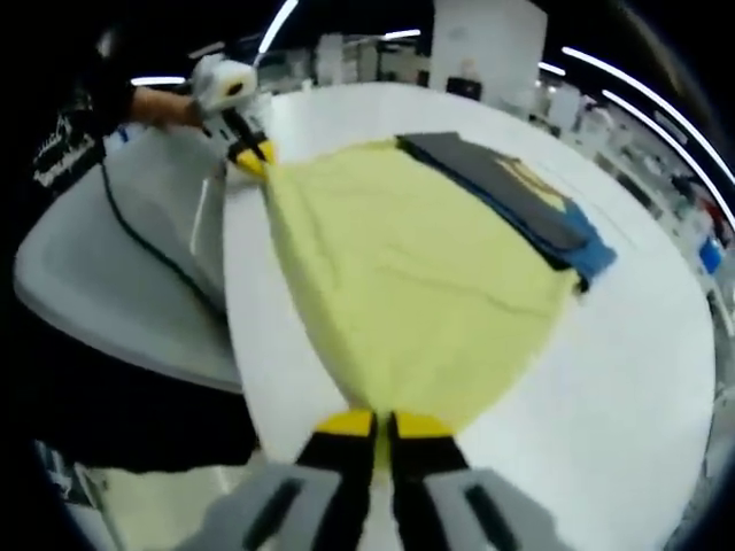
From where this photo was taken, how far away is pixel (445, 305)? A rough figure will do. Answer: 16 centimeters
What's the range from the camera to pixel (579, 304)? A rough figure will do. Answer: 17 centimeters
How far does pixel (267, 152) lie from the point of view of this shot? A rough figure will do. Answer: 24 centimeters
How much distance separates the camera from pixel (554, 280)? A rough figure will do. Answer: 18 centimeters
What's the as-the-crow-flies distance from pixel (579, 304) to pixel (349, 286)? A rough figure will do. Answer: 20 centimeters
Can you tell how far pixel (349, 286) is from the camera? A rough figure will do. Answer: 16 centimeters
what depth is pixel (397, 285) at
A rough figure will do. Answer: 17 centimeters
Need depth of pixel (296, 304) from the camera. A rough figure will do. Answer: 16 centimeters
